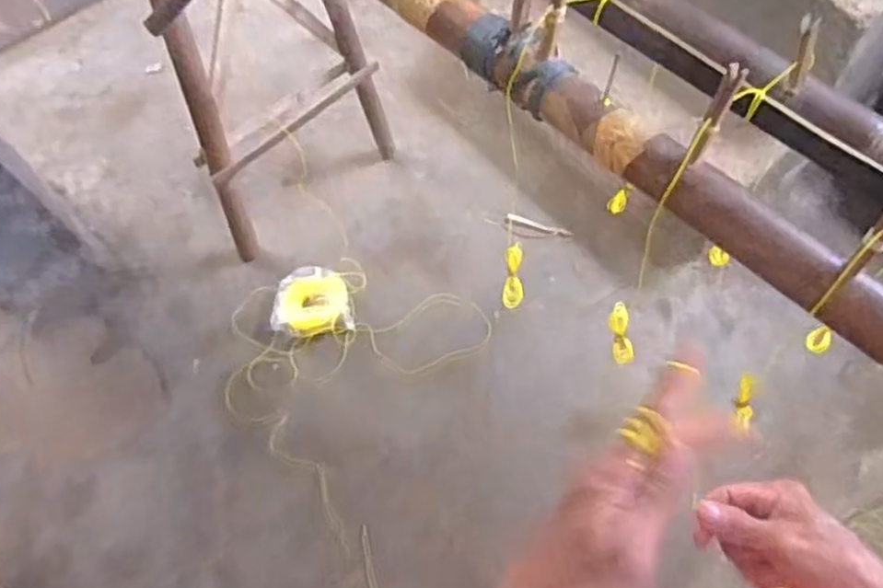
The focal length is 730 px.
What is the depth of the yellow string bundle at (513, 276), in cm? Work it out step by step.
Edge pixels: (517, 242), (512, 310)
Actual size ≈ 8.8 cm
Size in pixels = sqrt((517 - 512)^2 + (310 - 242)^2) = 68 px
Depth = focal length * actual size / size in pixels = 730 * 8.8 / 68 = 94.5 cm
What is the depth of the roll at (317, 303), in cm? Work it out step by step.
Edge pixels: (270, 316), (354, 316)
Actual size ≈ 16.7 cm
Size in pixels = 354 - 270 = 84 px
Depth = focal length * actual size / size in pixels = 730 * 16.7 / 84 = 145.1 cm
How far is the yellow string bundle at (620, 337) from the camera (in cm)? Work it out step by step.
Edge pixels: (616, 302), (625, 365)
Actual size ≈ 7.1 cm
Size in pixels = sqrt((625 - 616)^2 + (365 - 302)^2) = 64 px
Depth = focal length * actual size / size in pixels = 730 * 7.1 / 64 = 81.0 cm
